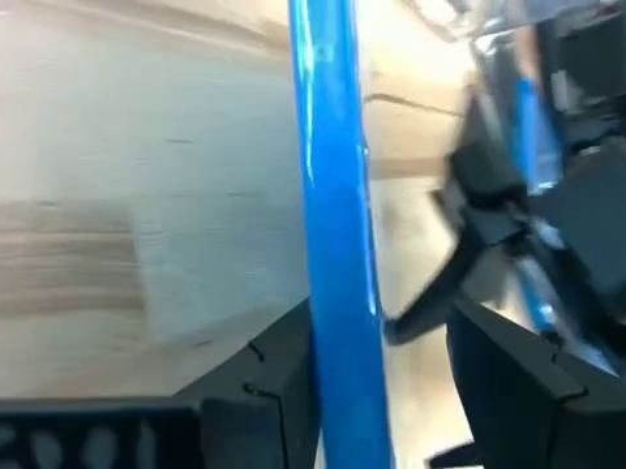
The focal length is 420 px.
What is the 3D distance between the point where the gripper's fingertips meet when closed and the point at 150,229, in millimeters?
85

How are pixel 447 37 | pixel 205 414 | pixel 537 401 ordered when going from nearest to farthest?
pixel 205 414
pixel 537 401
pixel 447 37

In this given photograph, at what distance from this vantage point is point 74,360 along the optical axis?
12.5 cm

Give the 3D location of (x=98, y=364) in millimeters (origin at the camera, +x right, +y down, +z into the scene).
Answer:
(-63, 38, 130)

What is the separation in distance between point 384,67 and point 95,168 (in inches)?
7.75

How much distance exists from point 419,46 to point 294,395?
12.14 inches

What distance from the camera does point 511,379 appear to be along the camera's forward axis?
6.9 centimetres

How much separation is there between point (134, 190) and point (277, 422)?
10.6cm

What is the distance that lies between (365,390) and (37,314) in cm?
9.3

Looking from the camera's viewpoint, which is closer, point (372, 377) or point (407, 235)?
point (372, 377)

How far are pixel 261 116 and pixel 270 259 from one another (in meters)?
0.062

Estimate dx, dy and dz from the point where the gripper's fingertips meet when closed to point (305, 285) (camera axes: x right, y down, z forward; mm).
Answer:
(-24, 4, 94)

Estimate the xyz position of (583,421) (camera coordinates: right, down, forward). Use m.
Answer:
(0.035, 0.024, 0.051)

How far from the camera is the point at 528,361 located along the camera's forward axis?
0.219 feet

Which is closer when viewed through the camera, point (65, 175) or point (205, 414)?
point (205, 414)

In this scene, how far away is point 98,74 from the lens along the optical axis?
0.133 metres

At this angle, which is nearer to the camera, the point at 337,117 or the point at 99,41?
the point at 337,117

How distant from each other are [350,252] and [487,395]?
0.039 m

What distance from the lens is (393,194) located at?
0.875 ft

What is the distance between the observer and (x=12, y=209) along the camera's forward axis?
0.115 metres

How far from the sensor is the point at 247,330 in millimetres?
173

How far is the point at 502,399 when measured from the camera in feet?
0.237

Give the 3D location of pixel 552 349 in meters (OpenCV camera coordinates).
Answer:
(0.043, 0.021, 0.071)

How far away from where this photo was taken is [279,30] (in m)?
0.195

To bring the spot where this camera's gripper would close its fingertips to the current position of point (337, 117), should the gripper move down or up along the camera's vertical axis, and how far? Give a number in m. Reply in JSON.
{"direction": "up", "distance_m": 0.043}

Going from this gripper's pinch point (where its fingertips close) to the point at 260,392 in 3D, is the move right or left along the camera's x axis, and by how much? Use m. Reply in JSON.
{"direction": "left", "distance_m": 0.028}

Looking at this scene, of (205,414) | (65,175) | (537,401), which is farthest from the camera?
(65,175)
